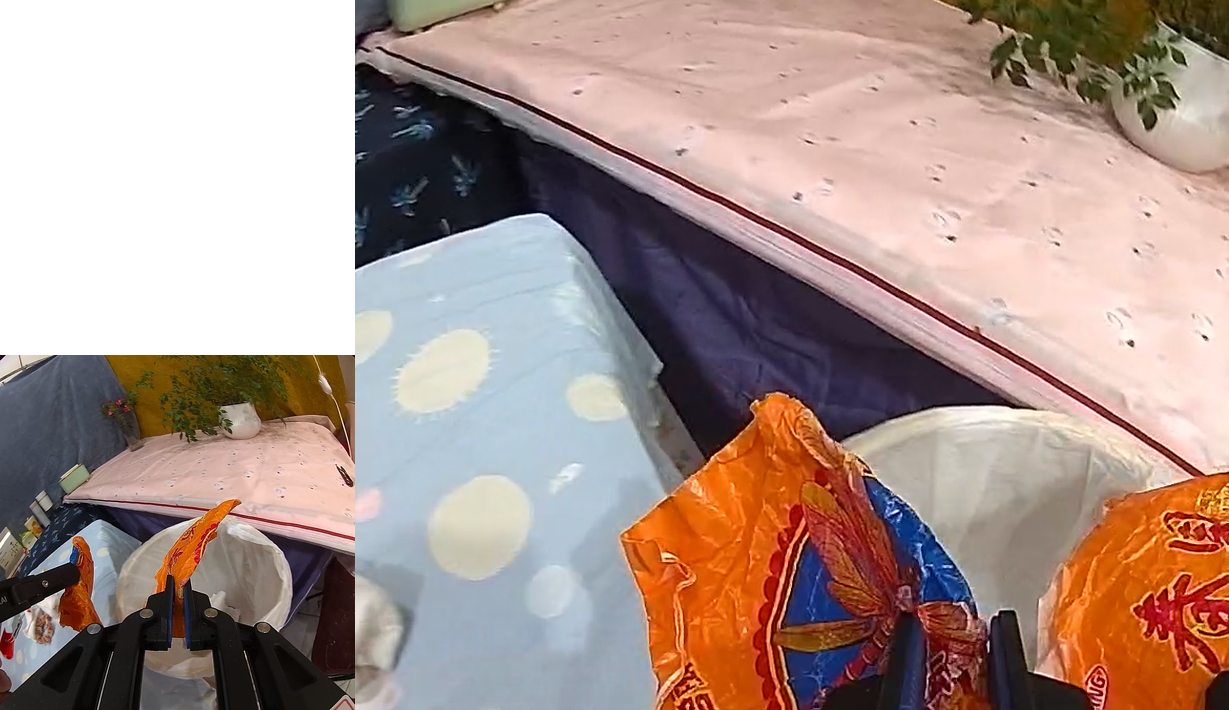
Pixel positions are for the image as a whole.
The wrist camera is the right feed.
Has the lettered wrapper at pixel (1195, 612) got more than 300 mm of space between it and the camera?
No.
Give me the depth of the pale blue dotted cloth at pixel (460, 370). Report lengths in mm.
331 mm.
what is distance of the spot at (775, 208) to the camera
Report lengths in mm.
399 mm.
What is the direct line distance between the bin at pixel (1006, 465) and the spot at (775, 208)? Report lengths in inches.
8.2 in.
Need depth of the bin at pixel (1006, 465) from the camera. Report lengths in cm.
33.3 cm.
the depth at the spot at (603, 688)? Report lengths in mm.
218 mm.
